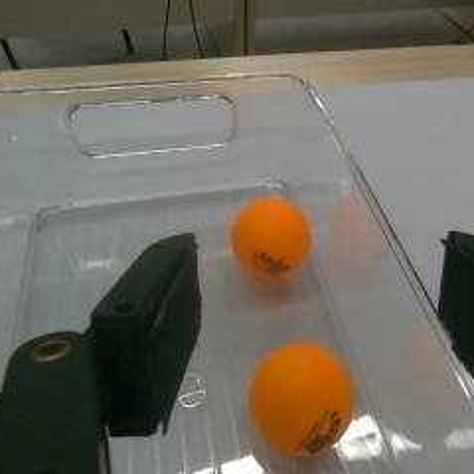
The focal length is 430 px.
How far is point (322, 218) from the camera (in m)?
0.263
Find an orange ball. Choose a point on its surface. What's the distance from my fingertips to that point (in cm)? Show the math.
Where the fingertips would meet: pixel (315, 265), depth ≈ 11.4 cm
Orange ball: pixel (301, 388), depth ≈ 15.5 cm
Ahead = object depth − fingertip depth = 15.5 − 11.4 = 4.1 cm
Right of the fingertips ≈ -0.1 cm
Down from the fingertips ≈ 4.7 cm
Distance = √(ahead² + right² + down²) = √(4.1² + (-0.1)² + 4.7²) = 6.2 cm
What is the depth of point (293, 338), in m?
0.210
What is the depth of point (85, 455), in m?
0.046
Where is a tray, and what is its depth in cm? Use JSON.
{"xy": [91, 168], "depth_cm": 27.5}
